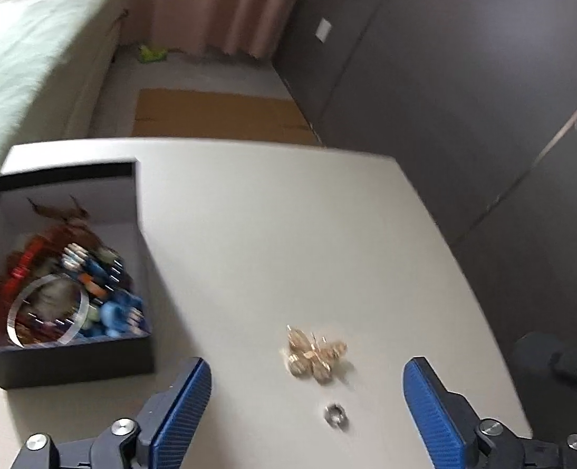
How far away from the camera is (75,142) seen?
246 millimetres

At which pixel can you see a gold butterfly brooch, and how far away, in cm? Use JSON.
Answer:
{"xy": [316, 356], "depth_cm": 19.4}

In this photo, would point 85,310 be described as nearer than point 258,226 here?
Yes

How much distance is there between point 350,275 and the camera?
0.250 m

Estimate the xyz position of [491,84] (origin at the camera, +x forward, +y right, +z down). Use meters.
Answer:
(0.541, 0.422, -0.338)

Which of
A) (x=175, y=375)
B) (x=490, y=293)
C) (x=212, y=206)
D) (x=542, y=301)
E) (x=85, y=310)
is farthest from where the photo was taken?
(x=490, y=293)

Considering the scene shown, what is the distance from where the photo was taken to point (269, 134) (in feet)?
3.670

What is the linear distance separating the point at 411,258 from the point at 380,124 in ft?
2.314

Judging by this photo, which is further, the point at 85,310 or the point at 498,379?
the point at 498,379

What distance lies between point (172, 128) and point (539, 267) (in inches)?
42.20

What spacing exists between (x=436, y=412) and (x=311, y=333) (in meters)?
0.136

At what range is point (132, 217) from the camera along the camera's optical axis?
20.7cm

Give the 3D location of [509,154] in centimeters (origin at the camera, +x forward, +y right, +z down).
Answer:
(52.5, 43.2, -17.4)

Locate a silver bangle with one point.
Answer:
(45, 313)

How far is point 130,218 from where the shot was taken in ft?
0.680

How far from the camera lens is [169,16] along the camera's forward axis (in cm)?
113.6

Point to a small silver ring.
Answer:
[335,417]

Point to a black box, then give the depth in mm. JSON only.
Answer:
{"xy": [55, 273], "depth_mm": 148}

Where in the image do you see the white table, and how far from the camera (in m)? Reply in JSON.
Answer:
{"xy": [282, 236], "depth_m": 0.253}

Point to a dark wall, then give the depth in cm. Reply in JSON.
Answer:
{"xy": [514, 67], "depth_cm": 48.2}

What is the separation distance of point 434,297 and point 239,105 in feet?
3.729

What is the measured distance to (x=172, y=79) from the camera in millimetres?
1201

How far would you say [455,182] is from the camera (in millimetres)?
656
